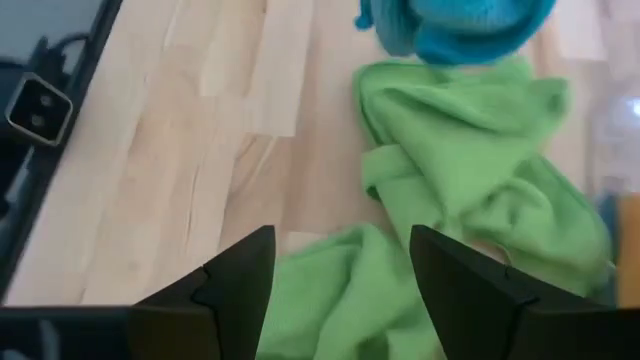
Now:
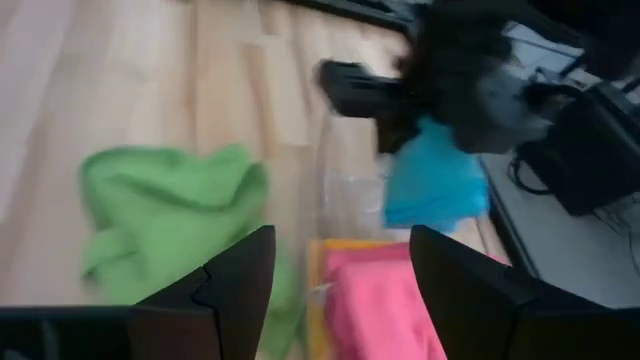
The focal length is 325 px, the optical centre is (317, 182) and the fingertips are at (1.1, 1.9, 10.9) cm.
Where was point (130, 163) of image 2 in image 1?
[397, 77]
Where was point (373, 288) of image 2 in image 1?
out of view
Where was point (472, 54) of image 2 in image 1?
out of view
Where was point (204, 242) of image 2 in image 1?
[494, 166]
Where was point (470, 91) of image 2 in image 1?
out of view
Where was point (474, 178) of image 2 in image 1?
out of view
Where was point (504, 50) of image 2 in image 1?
out of view
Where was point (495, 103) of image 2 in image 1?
out of view
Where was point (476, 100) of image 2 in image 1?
out of view
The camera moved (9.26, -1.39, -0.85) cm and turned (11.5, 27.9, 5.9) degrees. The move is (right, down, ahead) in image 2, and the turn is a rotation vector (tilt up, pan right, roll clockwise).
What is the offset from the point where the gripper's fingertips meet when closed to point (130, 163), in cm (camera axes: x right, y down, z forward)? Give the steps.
Match in image 1: (397, 77)
Lens distortion: small
Without the rotation = (397, 77) rotated by (-11.5, -27.9, -5.9) degrees = (228, 147)
Shift in x = 228 - 130 = 98 px
Pixels from centre = 228 - 317 = -89 px
Depth = (focal length * move right - pixels from centre * move ahead) / shift = (325 * 9.26 - (-89) * (-0.85)) / 98 = (3009.5 - 75.65) / 98 = 2933.85 / 98 = 29.9 cm
Right of the camera ≈ -17.4 cm
Down from the camera ≈ -1.7 cm
From the fingertips = (right, down, depth) - fingertips = (-17.4, -1.7, 29.9) - (1.1, 1.9, 10.9) = (-18.5, -3.6, 19.0) cm
Would closing now pinch that exact spot? no
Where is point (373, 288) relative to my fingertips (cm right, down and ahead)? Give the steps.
Match in image 1: out of view, so can't triangulate
Estimated depth ≈ 22.2 cm
Right of the camera = (x - centre x) * depth / focal length = (373 - 317) * 22.2 / 325 = 3.8 cm
Down from the camera = (y - centre y) * depth / focal length = (288 - 182) * 22.2 / 325 = 7.2 cm
From the fingertips = (right, down, depth) - fingertips = (3.8, 7.2, 22.2) - (1.1, 1.9, 10.9) = (2.7, 5.3, 11.3) cm
Would closing now pinch that exact spot? no
